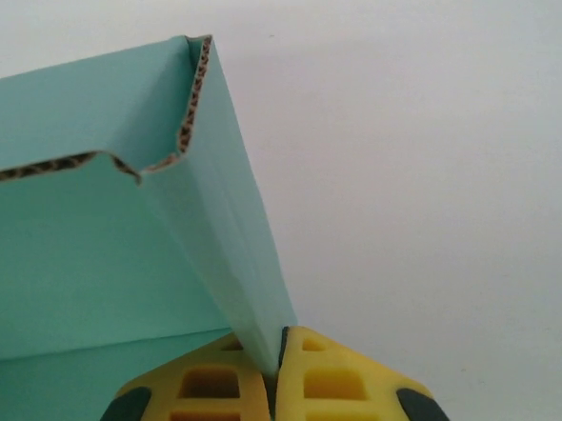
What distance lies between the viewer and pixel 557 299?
181 mm

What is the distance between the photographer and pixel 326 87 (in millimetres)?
252

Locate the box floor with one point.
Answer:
(74, 394)

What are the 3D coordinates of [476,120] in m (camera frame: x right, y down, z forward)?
(0.118, -0.054, 0.224)

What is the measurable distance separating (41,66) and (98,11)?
0.070 metres

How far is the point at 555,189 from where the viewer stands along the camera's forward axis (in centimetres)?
20.1

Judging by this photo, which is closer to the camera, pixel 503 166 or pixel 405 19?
pixel 503 166

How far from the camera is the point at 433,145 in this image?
0.223 m

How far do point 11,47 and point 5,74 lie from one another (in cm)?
3.2

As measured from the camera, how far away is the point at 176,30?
298mm

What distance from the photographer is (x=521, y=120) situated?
0.719 feet

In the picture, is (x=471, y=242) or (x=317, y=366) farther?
(x=471, y=242)

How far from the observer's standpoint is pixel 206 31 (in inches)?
11.48

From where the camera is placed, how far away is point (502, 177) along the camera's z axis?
20.8 centimetres

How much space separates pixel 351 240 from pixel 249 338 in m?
0.143

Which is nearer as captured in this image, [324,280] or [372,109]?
[324,280]

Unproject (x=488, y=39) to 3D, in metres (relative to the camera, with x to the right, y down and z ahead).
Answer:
(0.136, -0.113, 0.244)

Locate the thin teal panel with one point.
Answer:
(227, 221)

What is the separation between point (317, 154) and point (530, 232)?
0.123 meters
